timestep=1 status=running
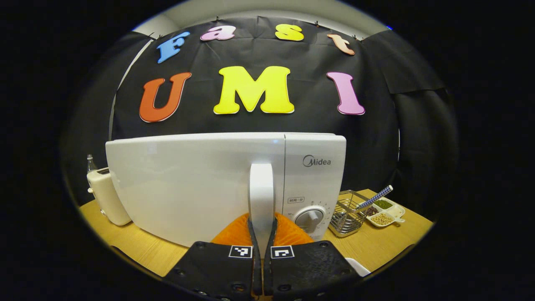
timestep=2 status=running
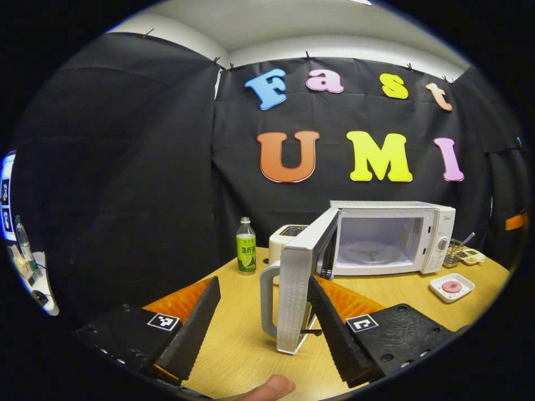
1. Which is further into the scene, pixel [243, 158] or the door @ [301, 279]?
pixel [243, 158]
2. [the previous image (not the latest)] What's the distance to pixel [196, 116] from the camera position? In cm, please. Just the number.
48.0
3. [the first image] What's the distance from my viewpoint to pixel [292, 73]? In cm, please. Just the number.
49.6
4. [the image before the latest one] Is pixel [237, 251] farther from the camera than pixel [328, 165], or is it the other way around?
pixel [328, 165]
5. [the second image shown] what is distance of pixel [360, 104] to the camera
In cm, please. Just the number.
71.4
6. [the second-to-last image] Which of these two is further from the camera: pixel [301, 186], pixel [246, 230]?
pixel [301, 186]
